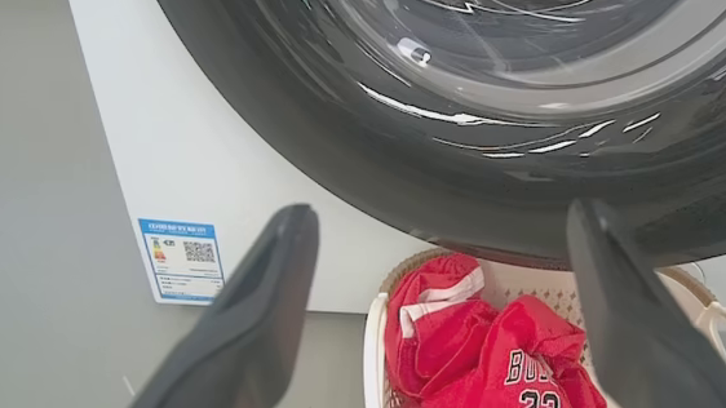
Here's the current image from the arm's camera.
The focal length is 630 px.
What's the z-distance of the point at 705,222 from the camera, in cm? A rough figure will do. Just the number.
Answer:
36
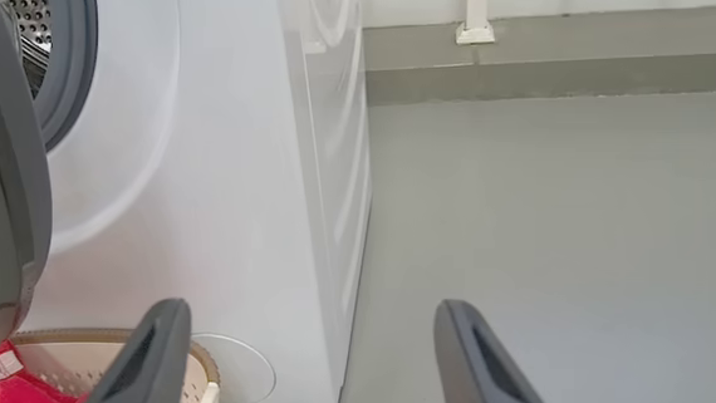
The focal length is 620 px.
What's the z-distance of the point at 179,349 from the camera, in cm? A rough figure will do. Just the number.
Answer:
9
